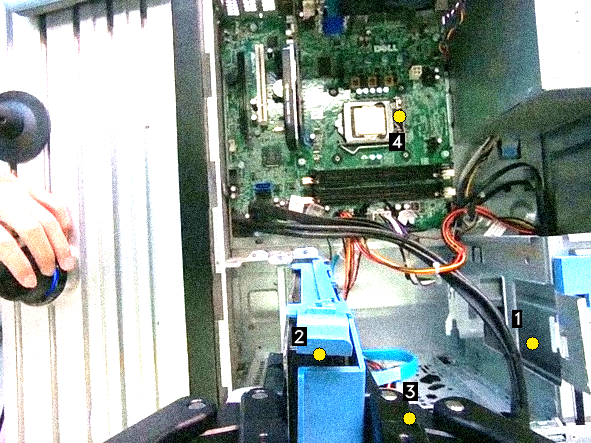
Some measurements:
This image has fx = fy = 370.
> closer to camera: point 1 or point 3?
Point 3
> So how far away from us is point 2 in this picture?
0.114 m
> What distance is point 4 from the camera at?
0.398 m
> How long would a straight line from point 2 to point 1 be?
0.239 m
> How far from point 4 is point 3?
0.357 m
